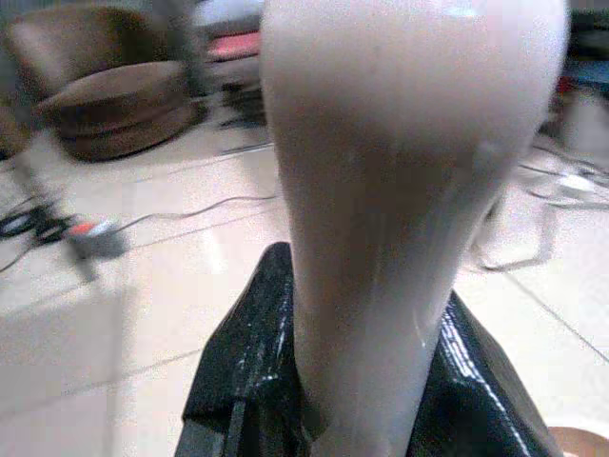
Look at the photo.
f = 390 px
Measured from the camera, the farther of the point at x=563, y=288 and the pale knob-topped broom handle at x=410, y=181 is the point at x=563, y=288.
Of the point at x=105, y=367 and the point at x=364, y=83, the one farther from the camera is the point at x=105, y=367.
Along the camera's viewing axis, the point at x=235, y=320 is 6.2 centimeters out.
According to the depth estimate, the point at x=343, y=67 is 4.7 centimeters from the camera.
